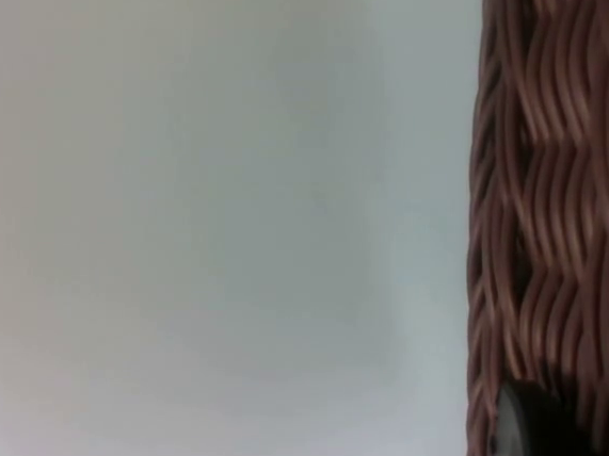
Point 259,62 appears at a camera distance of 396 mm.
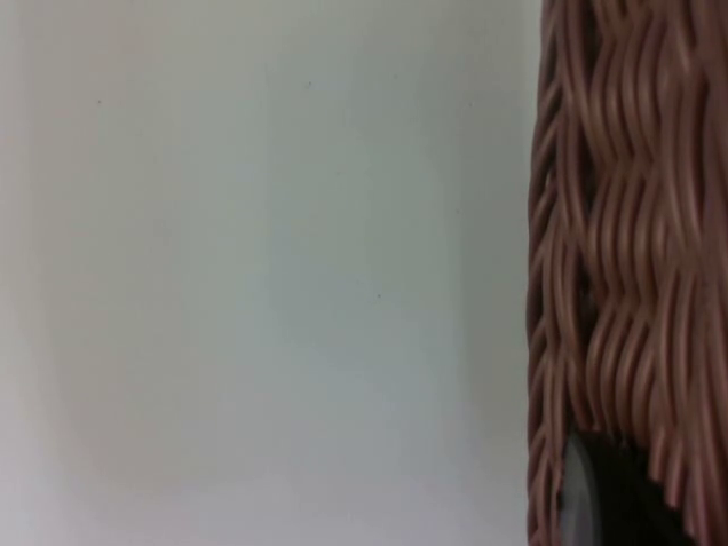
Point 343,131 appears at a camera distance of 301 mm.
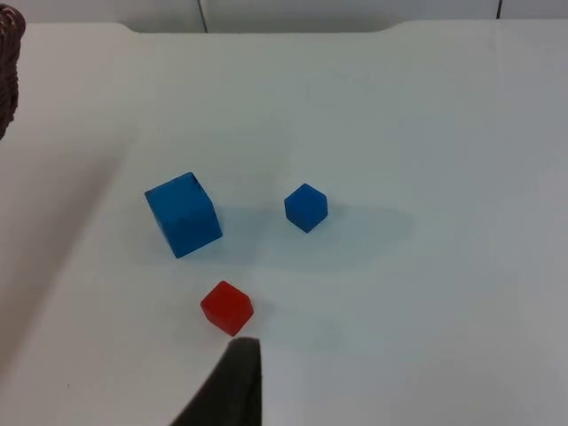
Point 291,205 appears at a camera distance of 498 mm.
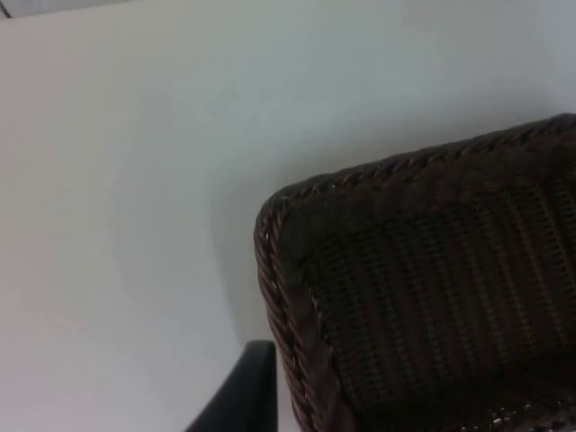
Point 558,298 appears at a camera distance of 418 mm.
